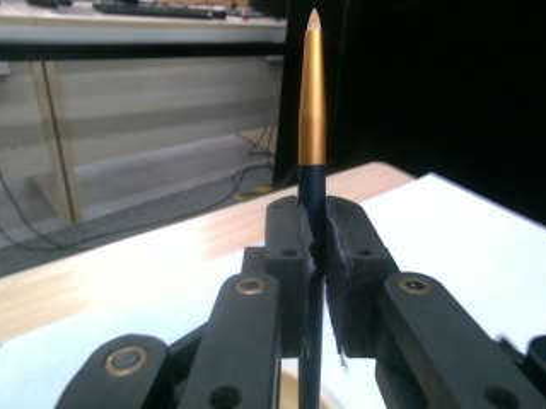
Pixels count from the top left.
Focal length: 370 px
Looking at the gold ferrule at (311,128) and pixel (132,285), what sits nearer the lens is the gold ferrule at (311,128).
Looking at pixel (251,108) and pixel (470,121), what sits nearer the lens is pixel (470,121).
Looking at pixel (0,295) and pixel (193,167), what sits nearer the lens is pixel (0,295).
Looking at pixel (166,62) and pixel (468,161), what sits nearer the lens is pixel (468,161).
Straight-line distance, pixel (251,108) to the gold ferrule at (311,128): 70.0 in.
